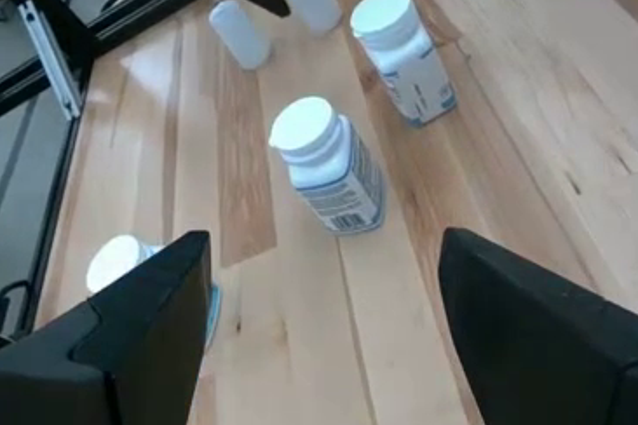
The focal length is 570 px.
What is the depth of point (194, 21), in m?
0.680
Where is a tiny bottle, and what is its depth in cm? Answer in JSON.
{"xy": [312, 0], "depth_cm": 49.9}
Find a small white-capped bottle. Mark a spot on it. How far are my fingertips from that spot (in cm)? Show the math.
Where the fingertips would meet: pixel (328, 257), depth ≈ 10.9 cm
Small white-capped bottle: pixel (335, 175), depth ≈ 32.3 cm
Ahead = object depth - fingertip depth = 32.3 - 10.9 = 21.4 cm
Right of the fingertips ≈ 2.5 cm
Down from the fingertips ≈ -1.0 cm
Straight-line distance = √(ahead² + right² + down²) = √(21.4² + 2.5² + (-1.0)²) = 21.6 cm
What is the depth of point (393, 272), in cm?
33.4
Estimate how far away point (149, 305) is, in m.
0.073
